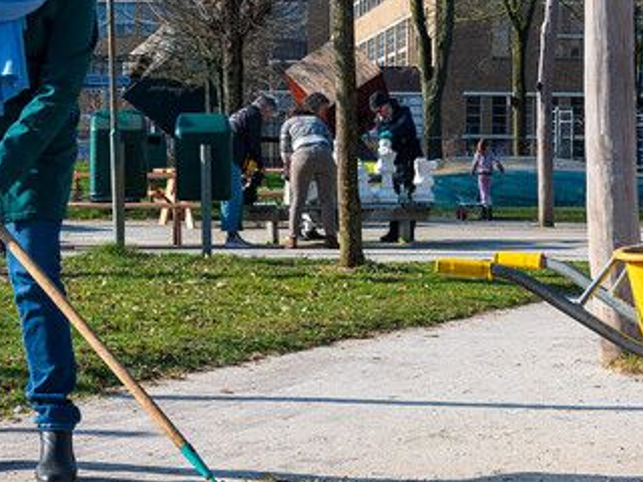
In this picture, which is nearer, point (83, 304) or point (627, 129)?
point (627, 129)

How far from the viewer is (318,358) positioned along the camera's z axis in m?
8.61

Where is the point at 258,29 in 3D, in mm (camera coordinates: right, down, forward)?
(-1265, -4237, 29838)

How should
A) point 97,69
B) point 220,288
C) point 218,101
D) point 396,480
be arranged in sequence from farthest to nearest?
point 97,69, point 218,101, point 220,288, point 396,480

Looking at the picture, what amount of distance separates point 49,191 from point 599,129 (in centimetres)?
373

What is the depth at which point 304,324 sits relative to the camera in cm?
994

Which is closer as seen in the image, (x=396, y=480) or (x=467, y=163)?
(x=396, y=480)

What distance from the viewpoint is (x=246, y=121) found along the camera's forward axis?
19.5m

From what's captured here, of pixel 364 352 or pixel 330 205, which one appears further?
pixel 330 205

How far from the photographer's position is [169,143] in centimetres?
3192

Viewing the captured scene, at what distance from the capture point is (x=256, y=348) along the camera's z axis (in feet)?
28.9

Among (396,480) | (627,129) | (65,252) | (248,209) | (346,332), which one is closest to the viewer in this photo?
(396,480)

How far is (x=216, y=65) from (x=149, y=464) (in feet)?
117

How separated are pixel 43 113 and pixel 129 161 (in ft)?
51.8

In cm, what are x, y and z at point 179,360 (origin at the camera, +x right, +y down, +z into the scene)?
(-77, 65, 811)

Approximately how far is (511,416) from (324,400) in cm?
92

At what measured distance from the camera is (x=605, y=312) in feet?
26.7

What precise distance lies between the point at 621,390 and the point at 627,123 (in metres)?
1.45

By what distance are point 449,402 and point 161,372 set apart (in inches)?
63.0

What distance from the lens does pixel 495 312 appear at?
37.7 ft

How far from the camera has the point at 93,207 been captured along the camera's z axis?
88.0 ft

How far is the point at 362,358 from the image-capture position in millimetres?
8645

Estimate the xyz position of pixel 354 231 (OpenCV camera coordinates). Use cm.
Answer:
(31, -9, 1412)
